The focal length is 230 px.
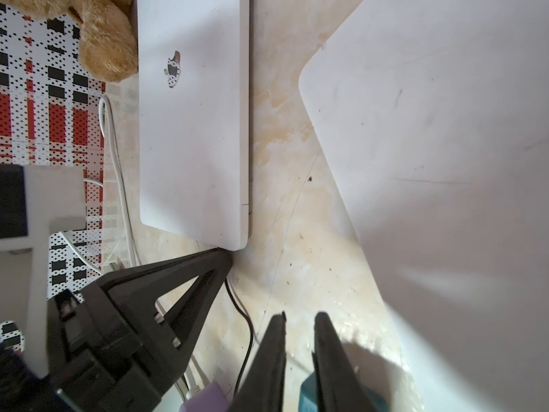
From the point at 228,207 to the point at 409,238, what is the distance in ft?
0.43

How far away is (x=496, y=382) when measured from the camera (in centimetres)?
7.5

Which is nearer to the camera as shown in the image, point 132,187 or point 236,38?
point 236,38

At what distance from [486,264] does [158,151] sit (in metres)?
0.30

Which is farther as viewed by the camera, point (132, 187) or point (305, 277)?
point (132, 187)

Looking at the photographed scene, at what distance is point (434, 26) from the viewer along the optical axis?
3.29 inches

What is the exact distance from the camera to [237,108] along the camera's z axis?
0.17 m

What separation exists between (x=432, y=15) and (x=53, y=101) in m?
0.65

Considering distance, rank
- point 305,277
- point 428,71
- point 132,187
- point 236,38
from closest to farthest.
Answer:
point 428,71
point 305,277
point 236,38
point 132,187

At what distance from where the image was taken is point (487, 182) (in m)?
0.07

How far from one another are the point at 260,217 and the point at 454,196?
0.12 m

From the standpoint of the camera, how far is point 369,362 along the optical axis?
121mm

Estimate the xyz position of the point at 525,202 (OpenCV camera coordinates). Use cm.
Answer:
(8.2, -0.1, 6.7)

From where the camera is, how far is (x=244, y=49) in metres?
0.17

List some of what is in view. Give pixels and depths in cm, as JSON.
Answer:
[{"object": "purple power strip", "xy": [203, 396], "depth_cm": 21.8}]

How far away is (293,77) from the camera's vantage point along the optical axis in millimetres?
151

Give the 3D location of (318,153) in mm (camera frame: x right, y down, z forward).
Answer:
(28, -30, 139)

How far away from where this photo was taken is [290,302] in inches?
6.26
